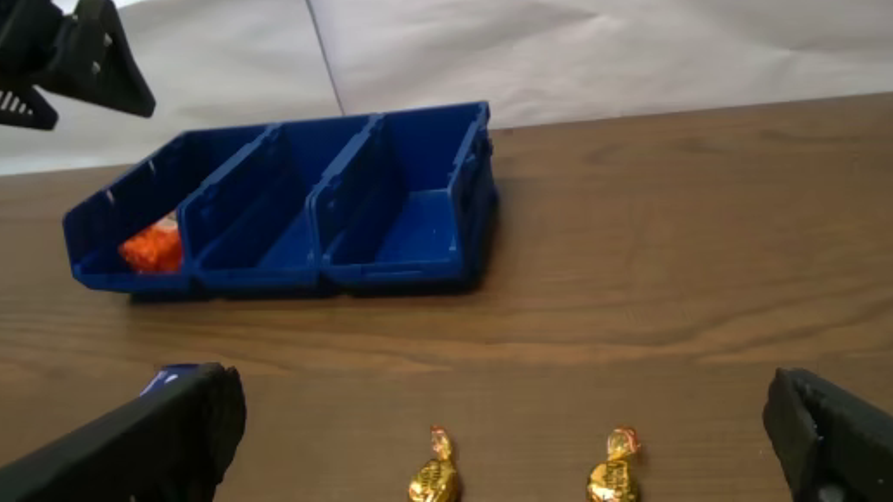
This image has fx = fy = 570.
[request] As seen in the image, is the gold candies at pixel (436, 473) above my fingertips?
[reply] No.
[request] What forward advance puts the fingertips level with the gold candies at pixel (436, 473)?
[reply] About 9 cm.
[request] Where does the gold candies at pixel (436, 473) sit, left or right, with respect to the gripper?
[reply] Hmm, left.
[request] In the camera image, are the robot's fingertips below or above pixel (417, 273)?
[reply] The robot's fingertips appear below pixel (417, 273) in the camera image.
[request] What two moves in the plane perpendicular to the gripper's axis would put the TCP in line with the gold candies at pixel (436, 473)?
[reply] Move the gripper 4 cm to the left and 16 cm down.
